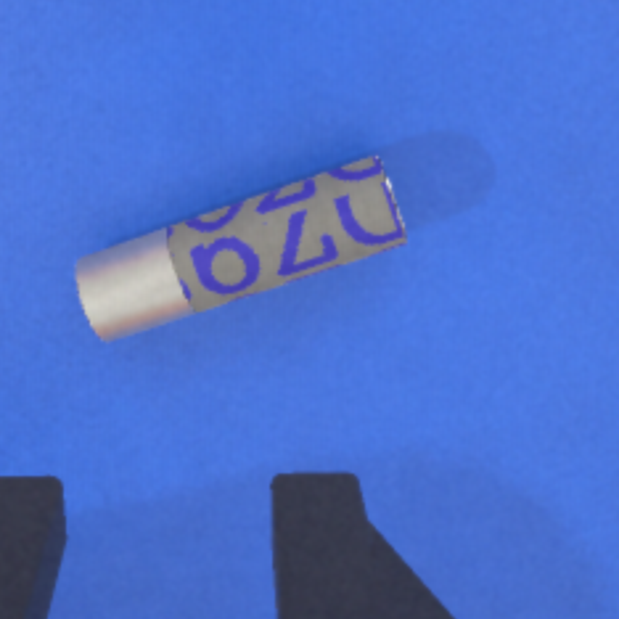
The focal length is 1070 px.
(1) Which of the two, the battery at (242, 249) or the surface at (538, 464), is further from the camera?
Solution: The surface at (538, 464).
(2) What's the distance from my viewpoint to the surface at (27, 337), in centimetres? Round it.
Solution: 18 centimetres.
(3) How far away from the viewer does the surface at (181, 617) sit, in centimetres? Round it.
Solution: 20 centimetres.
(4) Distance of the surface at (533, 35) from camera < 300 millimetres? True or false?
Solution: True.
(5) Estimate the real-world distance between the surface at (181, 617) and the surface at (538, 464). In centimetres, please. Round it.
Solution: 7 centimetres.
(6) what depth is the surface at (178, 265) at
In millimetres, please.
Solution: 159 millimetres.
